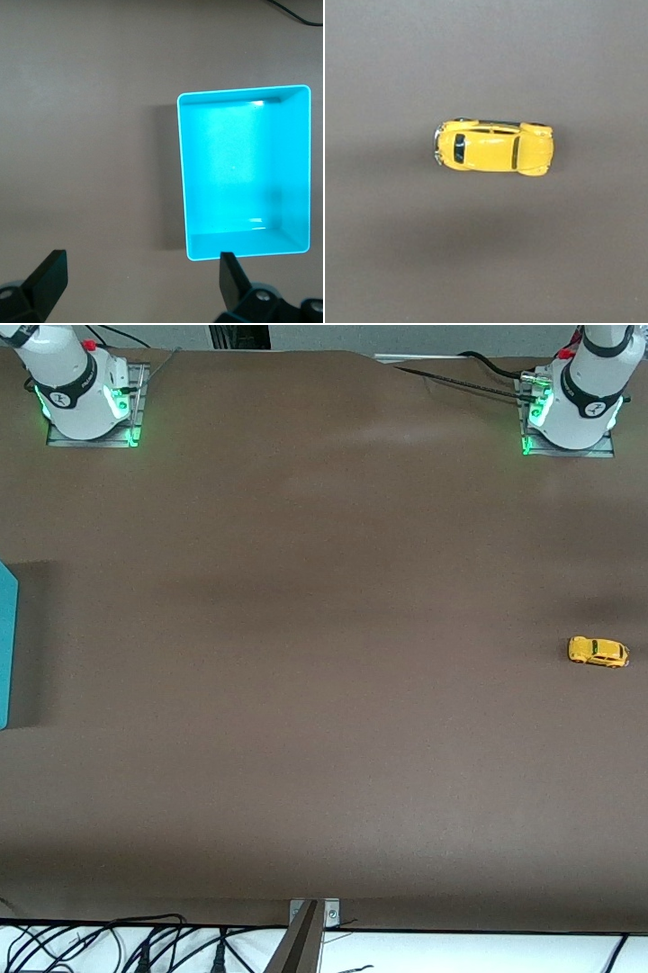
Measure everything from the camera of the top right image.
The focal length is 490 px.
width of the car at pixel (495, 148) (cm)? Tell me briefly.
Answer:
About 4.5 cm.
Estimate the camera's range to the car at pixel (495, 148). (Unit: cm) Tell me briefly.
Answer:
Roughly 42.6 cm from the viewpoint.
